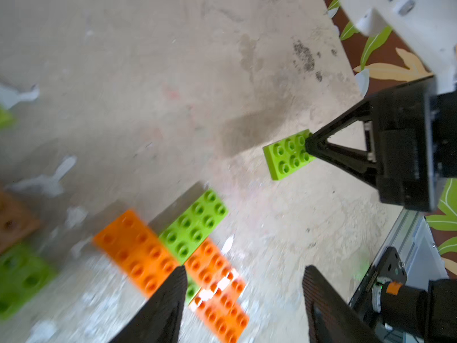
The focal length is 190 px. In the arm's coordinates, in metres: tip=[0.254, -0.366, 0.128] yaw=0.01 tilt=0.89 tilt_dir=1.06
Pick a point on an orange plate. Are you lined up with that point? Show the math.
Orange plate: at (127, 239)
Spot straight below the gripper: (192, 253)
Error right in the picture: about -0.052 m
Error up in the picture: about 0.013 m
Picture right, in the arm's axes = (cos(yaw), sin(yaw)) = (cos(0.01), sin(0.01)) = (1.000, 0.010)
Picture up, in the arm's axes = (-sin(yaw), cos(yaw)) = (-0.010, 1.000)
Move = error right * picture right + error up * picture up = -0.052 * (1.000, 0.010) + 0.013 * (-0.010, 1.000) = (-0.052, 0.012) m
Goal = tip + move = (0.254, -0.366) + (-0.052, 0.012) = (0.202, -0.354) m
Length of the move = sqrt((-0.052)^2 + 0.012^2) = 0.053 m
Lined up (within 0.02 m)? 0.053 >= 0.02, so no
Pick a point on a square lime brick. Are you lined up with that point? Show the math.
Square lime brick: at (287, 155)
Spot straight below the gripper: (192, 253)
Error right in the picture: about 0.069 m
Error up in the picture: about 0.083 m
Picture right, in the arm's axes = (cos(yaw), sin(yaw)) = (cos(0.01), sin(0.01)) = (1.000, 0.010)
Picture up, in the arm's axes = (-sin(yaw), cos(yaw)) = (-0.010, 1.000)
Move = error right * picture right + error up * picture up = 0.069 * (1.000, 0.010) + 0.083 * (-0.010, 1.000) = (0.068, 0.084) m
Goal = tip + move = (0.254, -0.366) + (0.068, 0.084) = (0.322, -0.282) m
Length of the move = sqrt(0.068^2 + 0.084^2) = 0.108 m
Lined up (within 0.02 m)? 0.108 >= 0.02, so no
